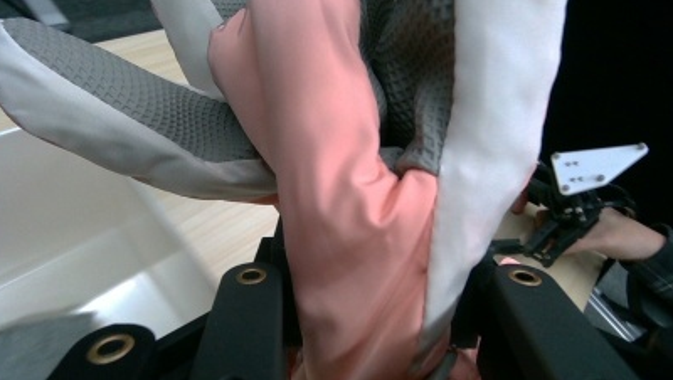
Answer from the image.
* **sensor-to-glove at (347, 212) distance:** 7 centimetres.
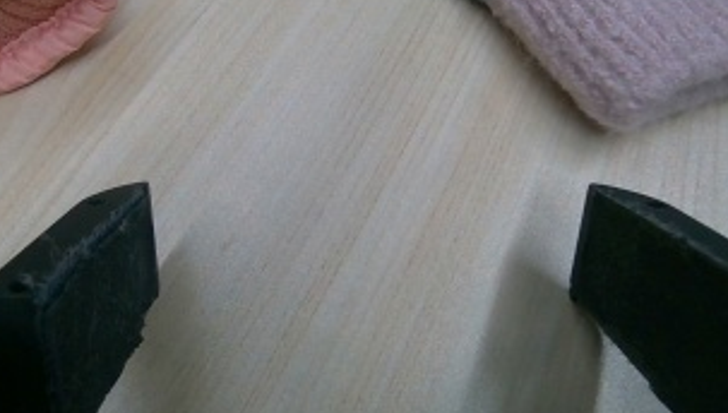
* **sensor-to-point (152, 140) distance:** 11 centimetres.
